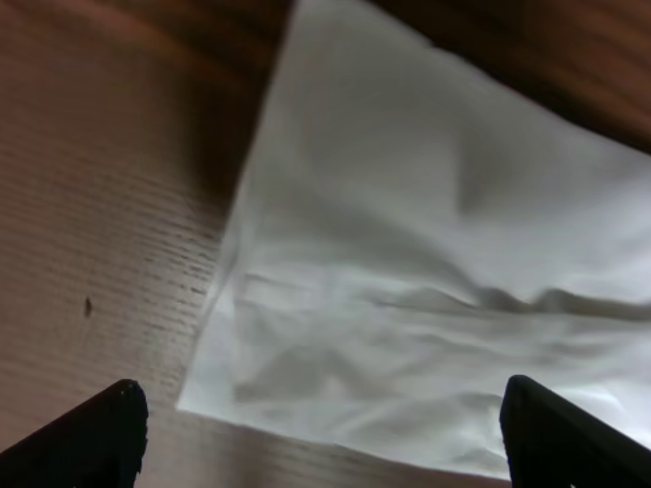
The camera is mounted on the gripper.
The along-axis distance from the fingertips to the white cloth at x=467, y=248 works out to 2.9 in.
Taken left-right from the claw, the white cloth is located 2.2 in right.
